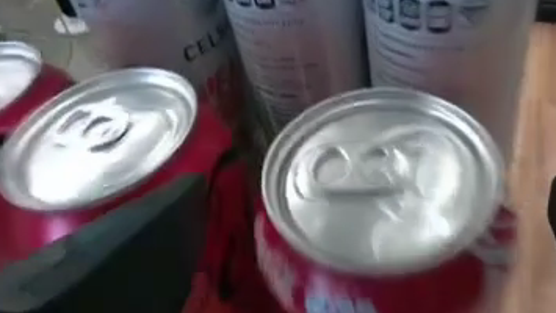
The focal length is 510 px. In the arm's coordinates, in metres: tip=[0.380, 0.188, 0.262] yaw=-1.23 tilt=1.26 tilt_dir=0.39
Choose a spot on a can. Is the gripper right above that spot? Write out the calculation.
Can: pixel (375, 212)
Spot straight below the gripper: (380, 198)
Error right in the picture ≈ -0.002 m
Error up in the picture ≈ -0.002 m
Picture right, in the arm's axes = (cos(yaw), sin(yaw)) = (cos(-1.23), sin(-1.23)) = (0.334, -0.942)
Picture up, in the arm's axes = (-sin(yaw), cos(yaw)) = (0.942, 0.334)
Move = error right × picture right + error up × picture up = -0.002 × (0.334, -0.942) + (-0.002) × (0.942, 0.334) = (-0.003, 0.001) m
New position = tip + move = (0.380, 0.188) + (-0.003, 0.001) = (0.377, 0.189) m
Distance to move = √((-0.003)² + 0.001²) = 0.003 m
Lined up (within 0.02 m)? 0.003 < 0.02, so yes
